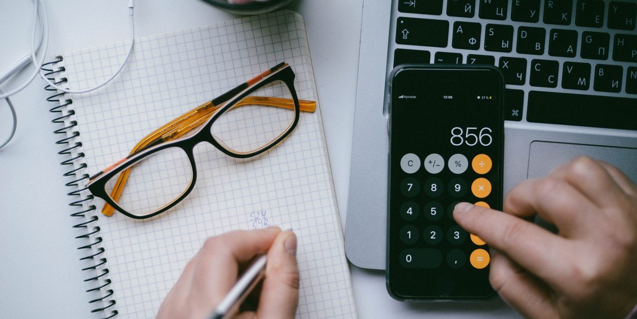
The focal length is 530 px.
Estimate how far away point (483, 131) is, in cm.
31.2
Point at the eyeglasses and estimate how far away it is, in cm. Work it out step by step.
Position in the image: (181, 135)
Opposite edges: (102, 210), (293, 89)
Apparent size = √((293 - 102)² + (210 - 89)²) = 226 px
True size ≈ 14.1 cm
Depth = focal length · true size / apparent size = 530 · 14.1 / 226 = 33.1 cm
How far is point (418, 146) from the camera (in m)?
0.313
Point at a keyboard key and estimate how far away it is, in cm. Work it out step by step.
Position in the image: (422, 32)
Opposite edges: (396, 30), (448, 34)
Apparent size = √((448 - 396)² + (34 - 30)²) = 52 px
True size ≈ 3.0 cm
Depth = focal length · true size / apparent size = 530 · 3.0 / 52 = 30.6 cm
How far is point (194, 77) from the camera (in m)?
0.328
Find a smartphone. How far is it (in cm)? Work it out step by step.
Position in the image: (442, 177)
Opposite edges: (432, 300), (449, 66)
Apparent size = √((449 - 432)² + (300 - 66)²) = 235 px
True size ≈ 13.9 cm
Depth = focal length · true size / apparent size = 530 · 13.9 / 235 = 31.3 cm
